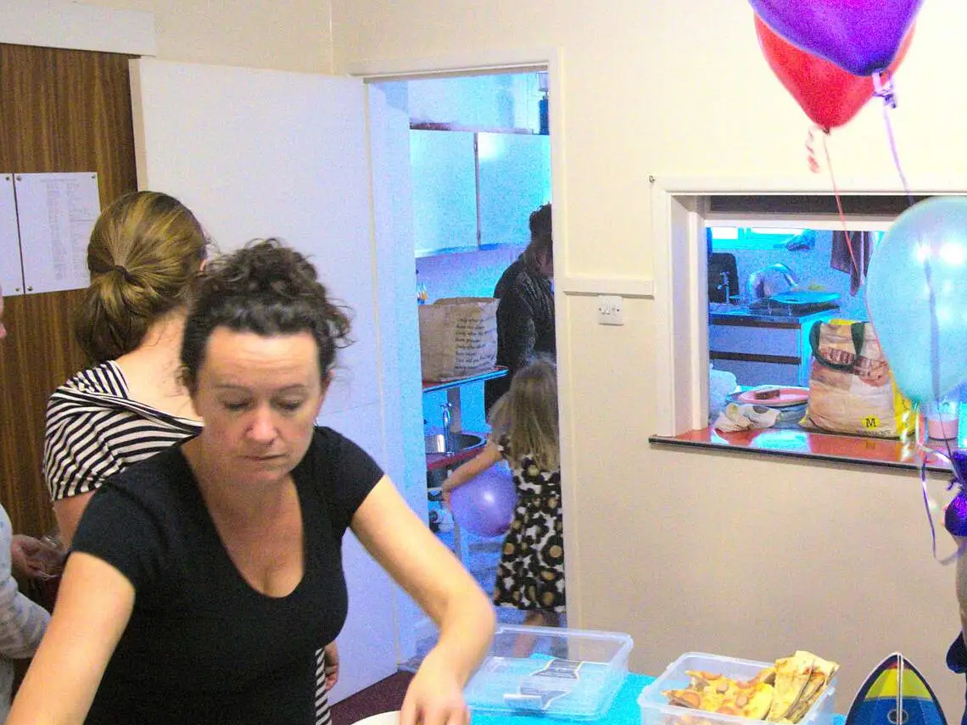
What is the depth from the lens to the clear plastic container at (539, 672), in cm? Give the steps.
Edge pixels: (480, 666), (626, 678)
True span parallel to the image plane ≈ 24.7 cm
Span in the image = √((626 − 480)² + (678 − 666)²) = 146 px
Focal length ≈ 1230 px
Distance from the camera = focal length × true span ÷ span in the image = 1230 × 24.7 ÷ 146 = 208.1 cm
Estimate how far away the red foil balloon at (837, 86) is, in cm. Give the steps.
Edge pixels: (755, 31), (913, 31)
True span parallel to the image plane ≈ 29.5 cm
Span in the image = 913 − 755 = 158 px
Distance from the camera = focal length × true span ÷ span in the image = 1230 × 29.5 ÷ 158 = 229.7 cm
